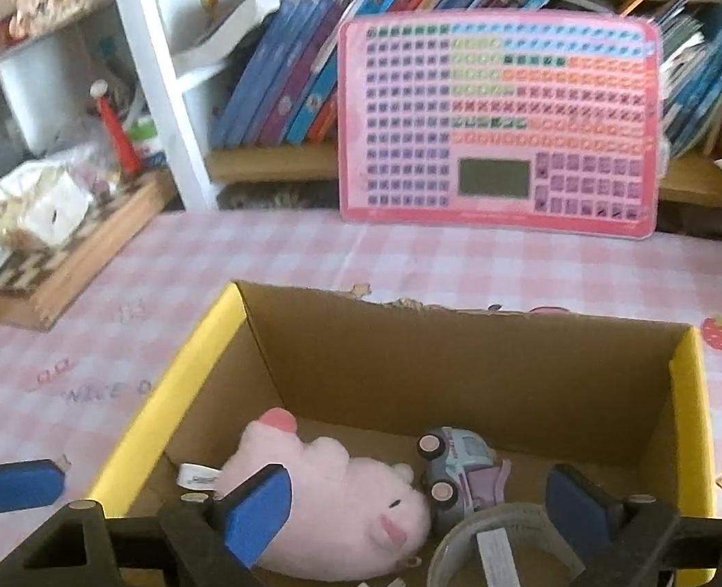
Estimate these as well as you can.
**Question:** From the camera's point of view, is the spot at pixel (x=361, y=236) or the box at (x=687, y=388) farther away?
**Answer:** the spot at pixel (x=361, y=236)

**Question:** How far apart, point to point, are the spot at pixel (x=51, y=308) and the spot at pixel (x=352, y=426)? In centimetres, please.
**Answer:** 39 centimetres

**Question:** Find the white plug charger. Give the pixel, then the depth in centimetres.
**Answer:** white plug charger not visible

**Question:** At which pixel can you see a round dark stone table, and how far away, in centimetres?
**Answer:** can't see any round dark stone table

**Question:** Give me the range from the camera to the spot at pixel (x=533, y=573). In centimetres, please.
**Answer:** 22 centimetres

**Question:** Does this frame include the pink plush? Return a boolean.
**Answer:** true

